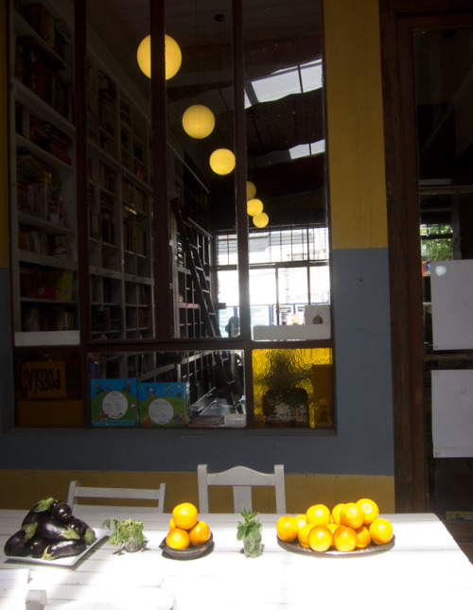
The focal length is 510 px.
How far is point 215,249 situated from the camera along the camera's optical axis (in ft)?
10.3

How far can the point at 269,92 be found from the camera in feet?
10.2

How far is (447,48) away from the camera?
2.88 meters

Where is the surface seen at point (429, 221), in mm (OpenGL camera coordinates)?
(1095, 471, -2895)

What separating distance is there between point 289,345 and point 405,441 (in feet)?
2.69

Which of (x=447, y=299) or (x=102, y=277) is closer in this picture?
(x=447, y=299)

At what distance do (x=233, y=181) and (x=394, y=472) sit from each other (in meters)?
1.89

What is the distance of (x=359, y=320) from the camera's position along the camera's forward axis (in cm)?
282

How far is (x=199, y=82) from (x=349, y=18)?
977mm

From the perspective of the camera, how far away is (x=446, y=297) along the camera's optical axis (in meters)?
2.87

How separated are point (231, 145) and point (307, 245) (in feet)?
2.56

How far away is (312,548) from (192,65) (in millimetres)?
2883

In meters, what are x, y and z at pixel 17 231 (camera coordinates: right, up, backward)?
(-1.39, 0.47, -3.24)

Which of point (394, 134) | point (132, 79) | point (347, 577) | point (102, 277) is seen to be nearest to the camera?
point (347, 577)

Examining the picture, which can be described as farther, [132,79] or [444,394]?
[132,79]

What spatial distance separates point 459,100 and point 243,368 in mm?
1955

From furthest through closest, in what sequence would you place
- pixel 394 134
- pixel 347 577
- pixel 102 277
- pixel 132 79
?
pixel 102 277 > pixel 132 79 > pixel 394 134 > pixel 347 577

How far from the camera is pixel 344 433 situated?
280 cm

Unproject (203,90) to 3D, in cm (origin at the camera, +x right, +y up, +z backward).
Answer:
(-21, 138, -329)

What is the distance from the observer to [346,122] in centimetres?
284

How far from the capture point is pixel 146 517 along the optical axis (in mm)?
2115

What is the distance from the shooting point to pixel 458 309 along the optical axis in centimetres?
286

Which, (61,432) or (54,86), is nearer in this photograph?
(61,432)
